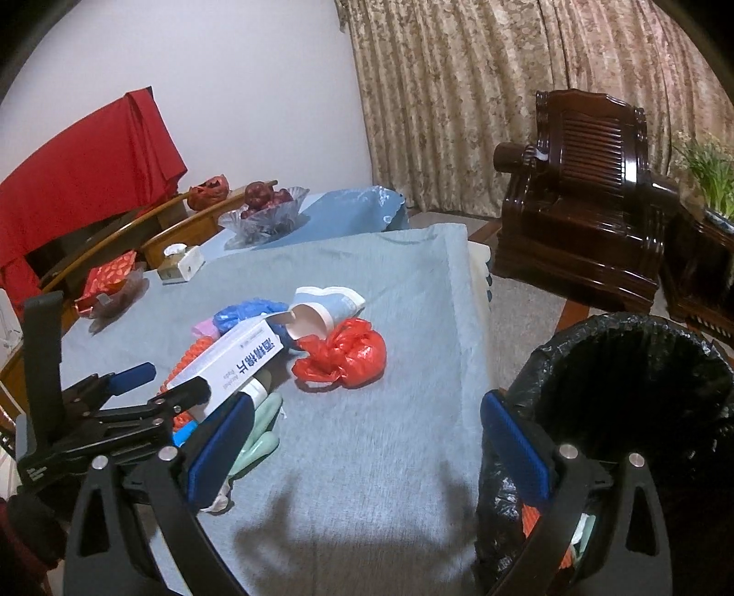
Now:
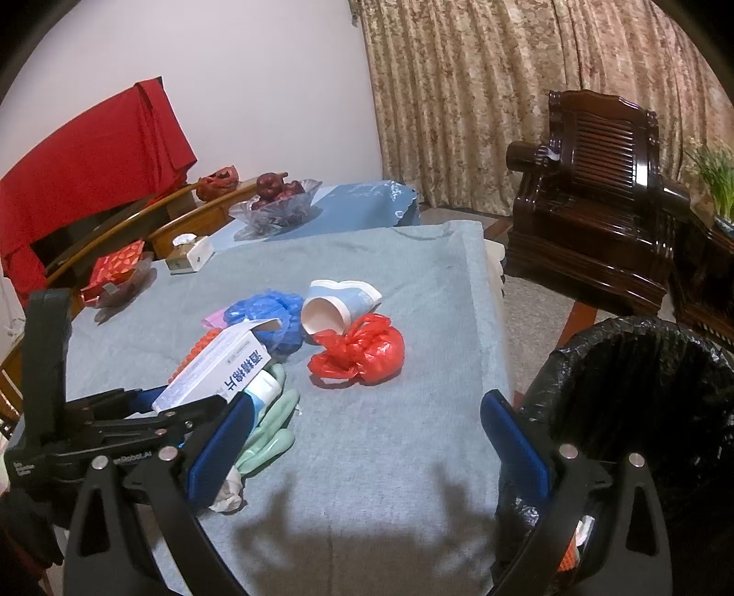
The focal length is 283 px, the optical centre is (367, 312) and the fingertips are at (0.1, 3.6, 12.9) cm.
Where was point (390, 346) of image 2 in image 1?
[371, 349]
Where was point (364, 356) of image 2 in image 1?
[345, 360]
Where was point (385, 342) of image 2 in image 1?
[365, 346]
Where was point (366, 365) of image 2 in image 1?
[347, 368]
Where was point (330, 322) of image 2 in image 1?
[314, 327]
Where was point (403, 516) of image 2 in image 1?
[384, 516]
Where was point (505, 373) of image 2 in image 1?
[485, 373]
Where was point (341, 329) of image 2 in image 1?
[324, 334]
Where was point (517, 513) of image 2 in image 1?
[496, 512]
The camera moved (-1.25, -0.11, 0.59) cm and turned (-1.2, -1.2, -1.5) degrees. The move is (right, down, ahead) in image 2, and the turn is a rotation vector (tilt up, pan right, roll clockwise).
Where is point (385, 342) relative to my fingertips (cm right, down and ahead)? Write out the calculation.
Same point in image 1: (365, 346)
Lens distortion: small
Without the rotation = (365, 346) rotated by (1.2, 1.2, 1.5) degrees = (370, 340)
Disparity in x = 370 - 385 = -15 px
Pixels from centre = 370 - 367 = 3 px
Depth = (focal length * move right - pixels from centre * move ahead) / disparity = (283 * (-1.25) - 3 * 0.59) / (-15) = (-353.75 - 1.77) / (-15) = -355.52 / (-15) = 23.7 cm
Right of the camera = (x - centre x) * depth / focal length = (385 - 367) * 23.7 / 283 = 1.5 cm
Down from the camera = (y - centre y) * depth / focal length = (342 - 312) * 23.7 / 283 = 2.5 cm
Offset = (right, down, depth) - fingertips = (1.5, 2.5, 23.7) - (0.1, 3.6, 12.9) = (1.4, -1.1, 10.8) cm
Would closing now pinch that exact spot? no
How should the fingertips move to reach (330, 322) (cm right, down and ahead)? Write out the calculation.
Same point in image 1: (314, 327)
Lens distortion: too large to triangulate
Estimated depth: about 28.4 cm
Right of the camera = (x - centre x) * depth / focal length = (330 - 367) * 28.4 / 283 = -3.7 cm
Down from the camera = (y - centre y) * depth / focal length = (322 - 312) * 28.4 / 283 = 1.0 cm
Offset = (right, down, depth) - fingertips = (-3.7, 1.0, 28.4) - (0.1, 3.6, 12.9) = (-3.8, -2.6, 15.5) cm
Would closing now pinch that exact spot? no
